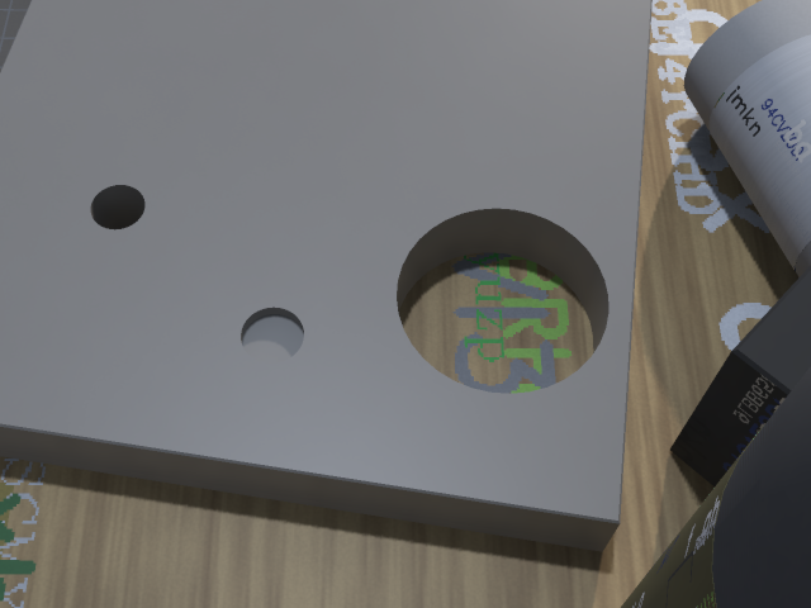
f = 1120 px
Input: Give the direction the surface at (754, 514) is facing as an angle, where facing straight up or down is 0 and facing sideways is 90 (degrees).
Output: 89
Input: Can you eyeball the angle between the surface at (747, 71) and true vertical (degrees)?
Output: 41
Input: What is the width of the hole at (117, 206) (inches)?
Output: 0.5
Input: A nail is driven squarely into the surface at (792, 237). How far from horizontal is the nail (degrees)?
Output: 1
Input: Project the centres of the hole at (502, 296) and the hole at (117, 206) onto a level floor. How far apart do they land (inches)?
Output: 3.9
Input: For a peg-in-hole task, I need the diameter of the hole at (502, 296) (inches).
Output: 2.0
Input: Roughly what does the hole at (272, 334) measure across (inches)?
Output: 0.6
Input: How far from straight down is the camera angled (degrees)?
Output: 29
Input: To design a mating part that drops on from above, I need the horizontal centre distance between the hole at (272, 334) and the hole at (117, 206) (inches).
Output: 2.1
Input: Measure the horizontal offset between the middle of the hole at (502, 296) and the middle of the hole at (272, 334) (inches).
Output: 2.2
